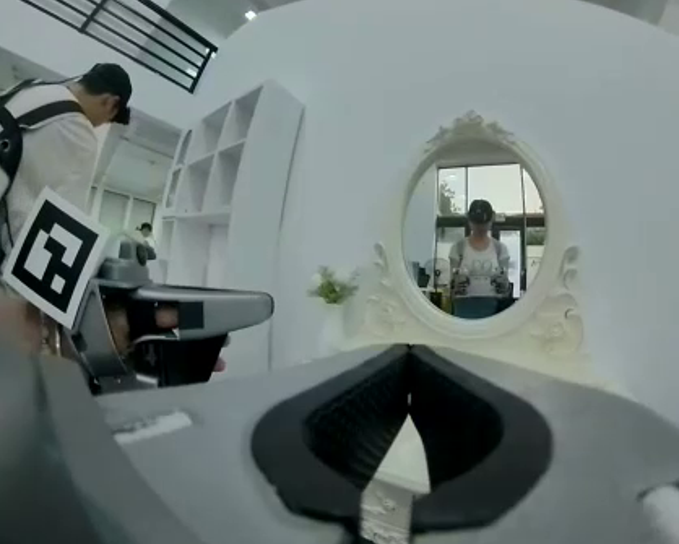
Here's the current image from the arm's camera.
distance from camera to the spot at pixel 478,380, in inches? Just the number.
2.8

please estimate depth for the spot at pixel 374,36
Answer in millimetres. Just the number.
927

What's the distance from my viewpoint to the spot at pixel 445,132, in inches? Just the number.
26.2

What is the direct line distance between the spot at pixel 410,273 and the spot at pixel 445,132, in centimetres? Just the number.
49.9

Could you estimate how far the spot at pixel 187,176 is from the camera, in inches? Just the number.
57.5

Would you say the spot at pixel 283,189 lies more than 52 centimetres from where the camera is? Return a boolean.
true

